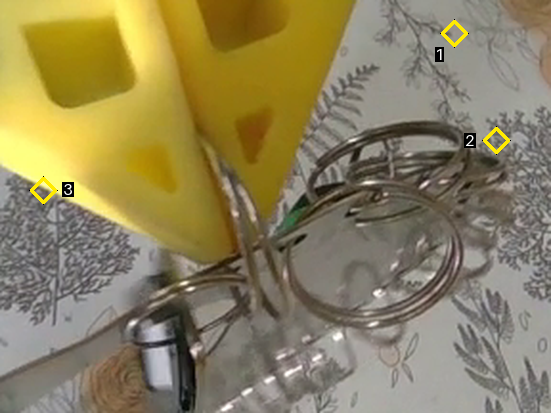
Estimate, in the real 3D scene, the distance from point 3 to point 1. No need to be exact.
That's roughly 19cm.

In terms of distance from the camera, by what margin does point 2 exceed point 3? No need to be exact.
That's about 5cm.

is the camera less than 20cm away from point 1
Nope

